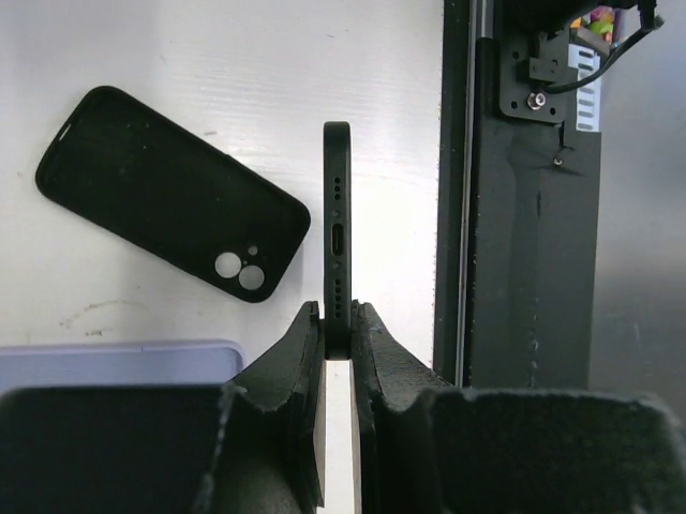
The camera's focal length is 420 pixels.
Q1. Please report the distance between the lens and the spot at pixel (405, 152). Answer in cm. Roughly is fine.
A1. About 31cm.

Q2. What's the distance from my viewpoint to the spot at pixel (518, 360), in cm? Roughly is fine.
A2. About 36cm.

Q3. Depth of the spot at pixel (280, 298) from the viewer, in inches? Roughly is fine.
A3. About 11in.

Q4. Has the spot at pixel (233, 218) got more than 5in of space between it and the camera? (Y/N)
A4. Y.

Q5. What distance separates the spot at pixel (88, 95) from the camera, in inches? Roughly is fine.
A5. About 10in.

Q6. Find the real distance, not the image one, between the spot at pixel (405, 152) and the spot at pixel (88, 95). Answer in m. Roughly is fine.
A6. About 0.21m.

